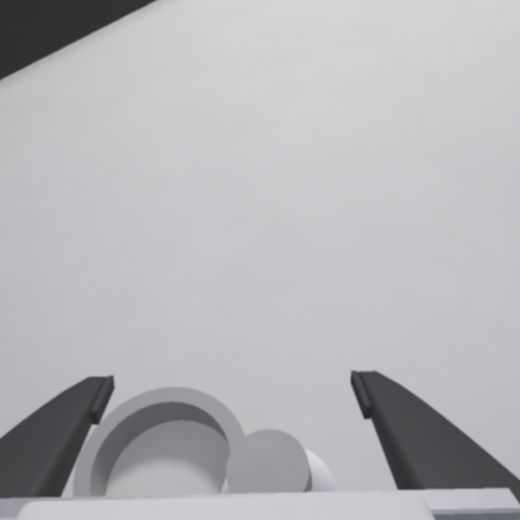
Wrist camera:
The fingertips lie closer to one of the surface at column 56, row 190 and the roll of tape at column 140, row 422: the roll of tape.
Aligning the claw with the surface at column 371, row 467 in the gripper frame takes 2.8 inches right and 4.4 inches down.
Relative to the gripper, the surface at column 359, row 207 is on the right.
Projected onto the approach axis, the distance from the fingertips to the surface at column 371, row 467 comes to 4.6 inches.
